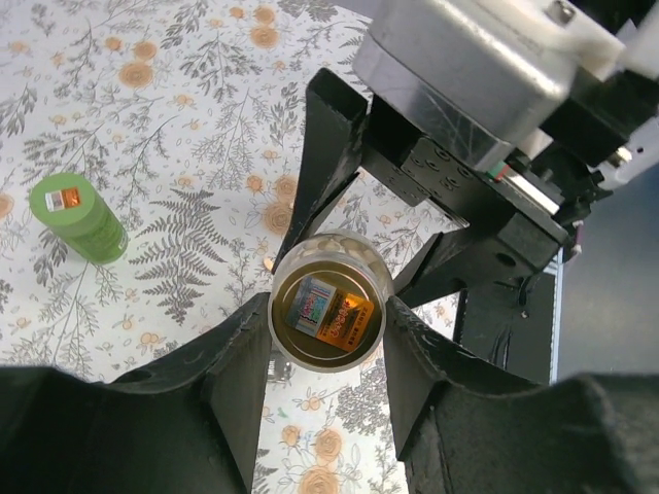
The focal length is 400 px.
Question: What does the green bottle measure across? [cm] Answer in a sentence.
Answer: That'd be about 4.9 centimeters.

